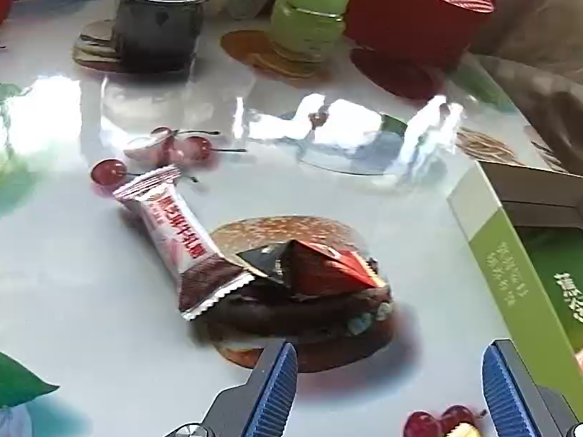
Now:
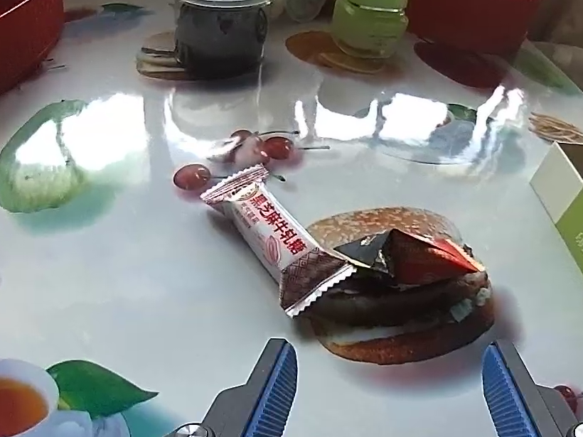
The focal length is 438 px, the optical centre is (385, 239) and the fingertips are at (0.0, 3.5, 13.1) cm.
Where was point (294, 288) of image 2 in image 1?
[192, 292]
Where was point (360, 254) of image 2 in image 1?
[260, 262]
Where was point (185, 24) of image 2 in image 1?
[123, 15]
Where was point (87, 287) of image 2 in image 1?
[2, 277]
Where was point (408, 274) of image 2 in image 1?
[306, 285]
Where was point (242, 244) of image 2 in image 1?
[148, 244]
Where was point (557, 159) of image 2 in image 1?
[476, 177]
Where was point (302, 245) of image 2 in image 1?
[202, 250]
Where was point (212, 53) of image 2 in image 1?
[146, 46]
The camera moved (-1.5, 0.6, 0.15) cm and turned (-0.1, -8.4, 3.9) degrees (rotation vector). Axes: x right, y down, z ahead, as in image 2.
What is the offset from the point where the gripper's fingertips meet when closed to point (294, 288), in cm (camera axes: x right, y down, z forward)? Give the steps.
Match in image 1: (192, 292)
Lens distortion: too large to triangulate
Depth by eye ≈ 17.1 cm
Right of the camera = (x − centre x) × depth / focal length = (294 − 385) × 17.1 / 438 = -3.6 cm
Down from the camera = (y − centre y) × depth / focal length = (288 − 239) × 17.1 / 438 = 1.9 cm
Offset = (right, down, depth) − fingertips = (-3.6, 1.9, 17.1) − (0.0, 3.5, 13.1) = (-3.6, -1.6, 4.0) cm
Between the fingers? no
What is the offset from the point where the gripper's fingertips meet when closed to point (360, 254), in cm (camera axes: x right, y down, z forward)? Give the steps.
Match in image 1: (260, 262)
Lens distortion: too large to triangulate
Depth by eye ≈ 19.2 cm
Right of the camera = (x − centre x) × depth / focal length = (360 − 385) × 19.2 / 438 = -1.1 cm
Down from the camera = (y − centre y) × depth / focal length = (254 − 239) × 19.2 / 438 = 0.7 cm
Offset = (right, down, depth) − fingertips = (-1.1, 0.7, 19.2) − (0.0, 3.5, 13.1) = (-1.1, -2.8, 6.1) cm
Between the fingers? no
